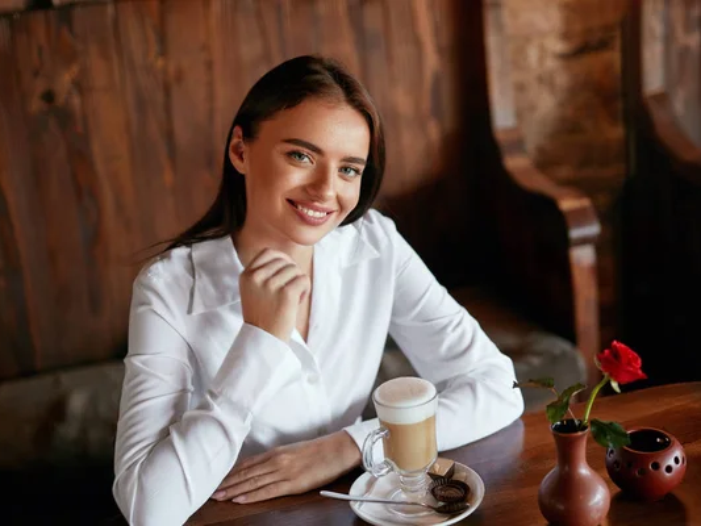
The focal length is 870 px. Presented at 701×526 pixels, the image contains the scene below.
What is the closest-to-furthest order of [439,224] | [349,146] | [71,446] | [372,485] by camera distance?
[372,485], [349,146], [71,446], [439,224]

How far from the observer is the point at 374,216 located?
66.8 inches

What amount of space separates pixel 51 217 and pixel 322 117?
1.16 meters

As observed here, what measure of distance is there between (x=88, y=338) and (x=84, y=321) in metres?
0.05

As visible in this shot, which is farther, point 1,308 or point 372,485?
point 1,308

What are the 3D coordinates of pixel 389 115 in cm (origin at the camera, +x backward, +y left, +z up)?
(-249, -11, 42)

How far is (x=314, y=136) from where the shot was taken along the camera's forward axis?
1.38 metres

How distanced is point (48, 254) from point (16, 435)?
0.51 metres

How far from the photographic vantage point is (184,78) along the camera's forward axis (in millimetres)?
2297

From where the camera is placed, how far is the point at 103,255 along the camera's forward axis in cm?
232

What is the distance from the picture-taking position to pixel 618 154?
2.78m

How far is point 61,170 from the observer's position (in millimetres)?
2249

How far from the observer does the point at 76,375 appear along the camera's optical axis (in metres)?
2.20

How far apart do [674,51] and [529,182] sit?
31.0 inches

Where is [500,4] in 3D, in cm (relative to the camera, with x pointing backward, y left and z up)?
(-241, -42, 72)

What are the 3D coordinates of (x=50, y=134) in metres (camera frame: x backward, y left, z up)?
(-2.23, 0.77, 0.33)

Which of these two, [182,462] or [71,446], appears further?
[71,446]

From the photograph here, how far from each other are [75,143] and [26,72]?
0.21 meters

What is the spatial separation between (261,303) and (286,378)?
118 millimetres

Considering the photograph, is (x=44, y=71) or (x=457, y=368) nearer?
(x=457, y=368)

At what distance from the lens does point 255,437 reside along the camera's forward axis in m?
1.46

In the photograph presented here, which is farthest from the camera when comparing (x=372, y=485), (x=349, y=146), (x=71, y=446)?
(x=71, y=446)

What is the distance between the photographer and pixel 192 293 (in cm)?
142
